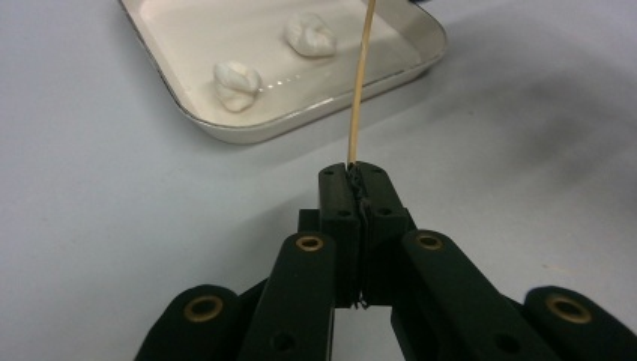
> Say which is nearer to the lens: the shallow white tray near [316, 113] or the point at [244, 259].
The point at [244, 259].
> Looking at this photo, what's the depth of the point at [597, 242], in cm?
14.1 centimeters.
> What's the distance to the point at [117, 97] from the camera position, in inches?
6.3 inches.
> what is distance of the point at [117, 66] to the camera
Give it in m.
0.171 meters.
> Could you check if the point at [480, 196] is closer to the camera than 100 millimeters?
No.
